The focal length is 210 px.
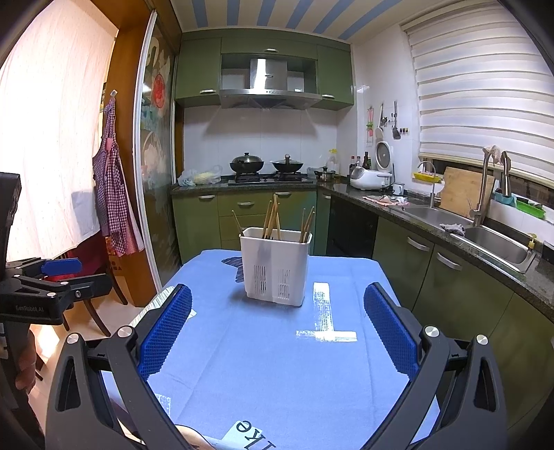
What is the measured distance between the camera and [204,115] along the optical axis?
195.3 centimetres

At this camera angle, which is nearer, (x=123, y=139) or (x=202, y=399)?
(x=202, y=399)

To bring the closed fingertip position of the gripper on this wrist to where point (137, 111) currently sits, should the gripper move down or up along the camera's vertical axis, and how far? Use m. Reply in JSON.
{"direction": "up", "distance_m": 0.706}

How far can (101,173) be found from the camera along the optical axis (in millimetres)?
913

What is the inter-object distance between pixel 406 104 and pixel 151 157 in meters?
1.976

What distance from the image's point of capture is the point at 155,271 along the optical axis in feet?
4.068

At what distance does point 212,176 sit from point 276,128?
2.933 feet

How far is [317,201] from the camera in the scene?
1884 mm

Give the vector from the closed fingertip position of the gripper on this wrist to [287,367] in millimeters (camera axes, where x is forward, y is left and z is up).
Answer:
(171, -20, -194)

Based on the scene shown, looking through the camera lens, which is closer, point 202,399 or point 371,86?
point 202,399

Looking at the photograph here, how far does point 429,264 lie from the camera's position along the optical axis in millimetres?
696

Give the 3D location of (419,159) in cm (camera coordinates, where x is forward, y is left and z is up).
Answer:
(132.9, -112.6, 54.1)

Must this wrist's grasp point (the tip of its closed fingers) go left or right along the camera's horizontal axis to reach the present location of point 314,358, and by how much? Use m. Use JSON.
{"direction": "right", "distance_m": 0.068}

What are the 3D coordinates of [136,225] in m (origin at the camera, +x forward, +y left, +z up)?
(1.115, 0.855, 0.018)

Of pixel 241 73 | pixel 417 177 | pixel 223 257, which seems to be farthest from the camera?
pixel 241 73

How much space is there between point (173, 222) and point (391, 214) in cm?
170.5

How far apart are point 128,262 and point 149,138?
85.7cm

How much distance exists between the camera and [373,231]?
1.100 metres

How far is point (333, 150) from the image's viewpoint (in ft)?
7.323

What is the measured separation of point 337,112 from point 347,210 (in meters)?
1.509

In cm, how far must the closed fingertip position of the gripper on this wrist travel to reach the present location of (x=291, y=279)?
31.3

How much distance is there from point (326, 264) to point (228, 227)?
4.375 ft

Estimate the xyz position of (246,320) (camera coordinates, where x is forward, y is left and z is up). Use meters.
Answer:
(0.413, 0.059, -0.191)

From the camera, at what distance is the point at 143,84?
934 mm

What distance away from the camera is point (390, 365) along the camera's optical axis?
274mm

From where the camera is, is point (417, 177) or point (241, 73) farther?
point (241, 73)

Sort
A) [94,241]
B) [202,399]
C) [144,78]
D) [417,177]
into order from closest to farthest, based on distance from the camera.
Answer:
[202,399] → [144,78] → [94,241] → [417,177]
